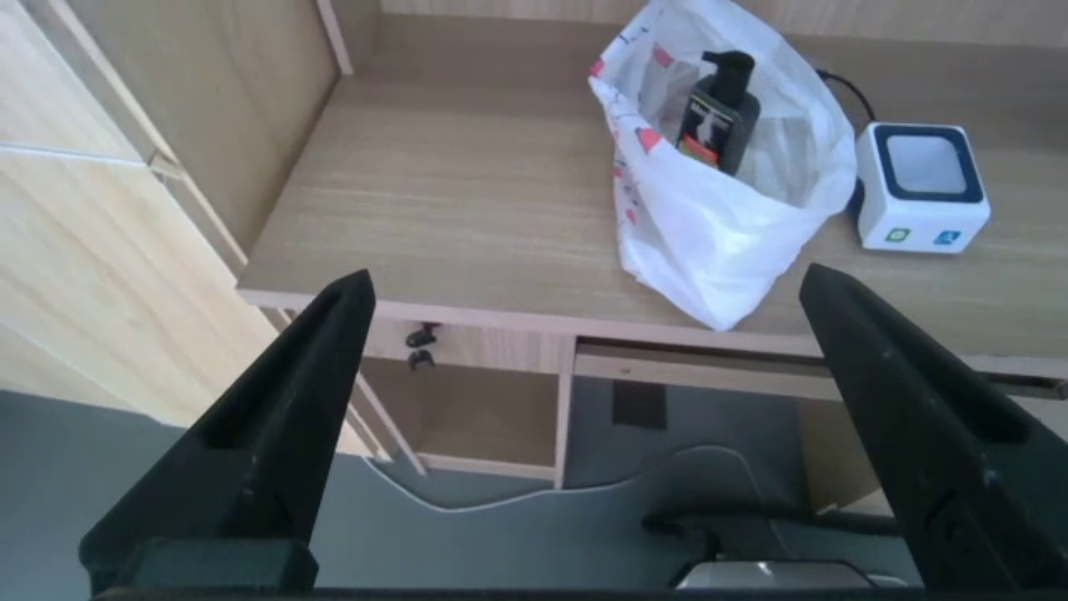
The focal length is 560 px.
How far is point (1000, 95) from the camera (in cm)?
67.6
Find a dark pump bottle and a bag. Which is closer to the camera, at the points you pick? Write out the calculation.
Dark pump bottle: at (721, 116), depth ≈ 51.0 cm
Bag: at (718, 231), depth ≈ 42.7 cm
Comparison: 42.7 < 51.0
Closer to the camera: bag
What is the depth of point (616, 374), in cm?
61.6
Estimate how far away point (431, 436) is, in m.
1.050
